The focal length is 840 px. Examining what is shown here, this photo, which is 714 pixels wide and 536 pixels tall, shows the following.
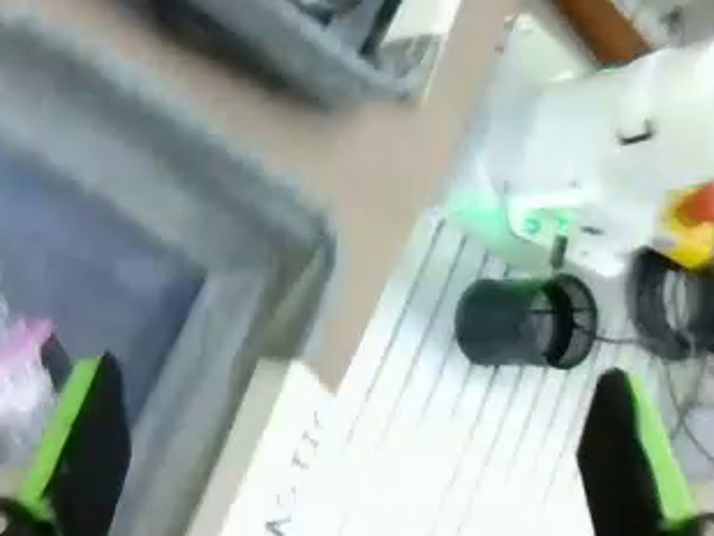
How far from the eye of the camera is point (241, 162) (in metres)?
0.38

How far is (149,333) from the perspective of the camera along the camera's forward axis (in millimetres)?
448

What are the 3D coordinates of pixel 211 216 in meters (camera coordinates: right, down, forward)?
(-0.078, -0.027, 0.444)

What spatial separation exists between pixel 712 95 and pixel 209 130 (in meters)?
0.40

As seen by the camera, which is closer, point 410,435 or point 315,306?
point 315,306

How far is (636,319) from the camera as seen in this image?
0.88 m

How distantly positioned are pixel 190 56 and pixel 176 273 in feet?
0.42

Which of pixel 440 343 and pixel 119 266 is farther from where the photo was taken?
pixel 440 343

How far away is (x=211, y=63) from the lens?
18.88 inches

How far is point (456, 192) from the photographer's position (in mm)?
745

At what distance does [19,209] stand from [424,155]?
269mm

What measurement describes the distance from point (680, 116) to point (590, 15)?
4.732 feet

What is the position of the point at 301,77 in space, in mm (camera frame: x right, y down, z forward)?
(-30, -105, 453)

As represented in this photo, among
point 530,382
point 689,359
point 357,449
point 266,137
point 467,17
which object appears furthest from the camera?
point 689,359

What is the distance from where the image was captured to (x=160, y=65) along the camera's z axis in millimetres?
463

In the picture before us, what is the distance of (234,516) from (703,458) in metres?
0.70

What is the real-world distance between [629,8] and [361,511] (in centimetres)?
163.2

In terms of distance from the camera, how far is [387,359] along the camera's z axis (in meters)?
0.71

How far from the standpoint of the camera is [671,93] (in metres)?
0.61

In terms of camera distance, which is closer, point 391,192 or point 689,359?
point 391,192

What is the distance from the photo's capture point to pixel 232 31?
434 mm

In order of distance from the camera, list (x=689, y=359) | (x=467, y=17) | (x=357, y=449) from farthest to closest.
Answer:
(x=689, y=359) > (x=357, y=449) > (x=467, y=17)

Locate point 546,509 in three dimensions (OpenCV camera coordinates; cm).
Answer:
(18.8, 24.0, 79.5)
